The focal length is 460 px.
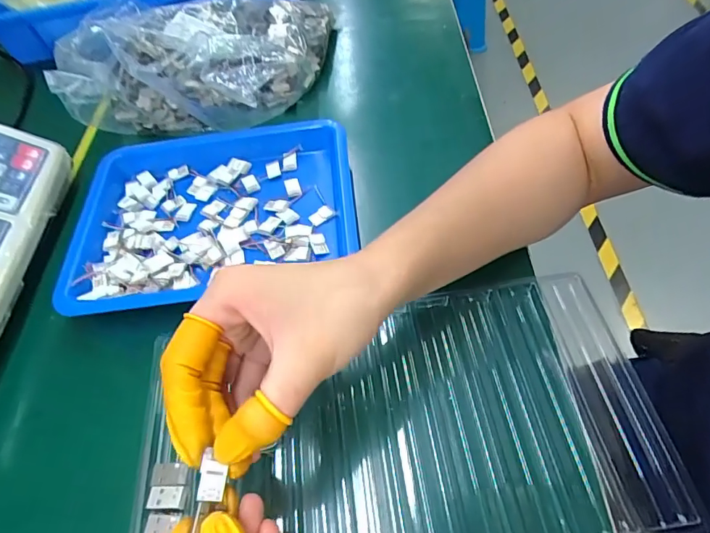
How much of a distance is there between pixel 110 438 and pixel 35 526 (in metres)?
0.06

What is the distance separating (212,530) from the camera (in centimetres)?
17.8

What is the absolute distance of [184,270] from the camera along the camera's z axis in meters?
0.34

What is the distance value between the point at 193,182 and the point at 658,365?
0.45 m

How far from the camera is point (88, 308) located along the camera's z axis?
1.038 feet

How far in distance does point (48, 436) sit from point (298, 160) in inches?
11.04

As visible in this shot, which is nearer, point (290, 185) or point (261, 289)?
point (261, 289)

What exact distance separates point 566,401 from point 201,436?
0.21m

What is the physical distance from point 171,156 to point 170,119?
0.211ft

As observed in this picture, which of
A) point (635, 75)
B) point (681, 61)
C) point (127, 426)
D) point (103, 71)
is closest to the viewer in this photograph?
point (681, 61)

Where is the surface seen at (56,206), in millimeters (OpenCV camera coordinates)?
(-249, -51, 387)

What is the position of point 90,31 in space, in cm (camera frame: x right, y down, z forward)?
(-19.1, -17.0, 33.4)

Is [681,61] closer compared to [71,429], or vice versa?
[681,61]

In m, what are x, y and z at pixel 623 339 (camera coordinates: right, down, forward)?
(0.647, 0.175, 1.114)

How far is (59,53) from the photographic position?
354mm

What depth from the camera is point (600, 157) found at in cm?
32.6

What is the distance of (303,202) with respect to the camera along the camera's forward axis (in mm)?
378

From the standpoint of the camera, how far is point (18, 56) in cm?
55.0

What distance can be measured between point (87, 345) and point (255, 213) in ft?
0.52

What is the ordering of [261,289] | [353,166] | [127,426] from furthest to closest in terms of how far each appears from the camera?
1. [353,166]
2. [127,426]
3. [261,289]

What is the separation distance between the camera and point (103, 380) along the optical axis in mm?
330

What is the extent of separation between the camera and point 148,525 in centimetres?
24.8

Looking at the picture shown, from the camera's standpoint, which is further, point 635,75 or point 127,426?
point 127,426
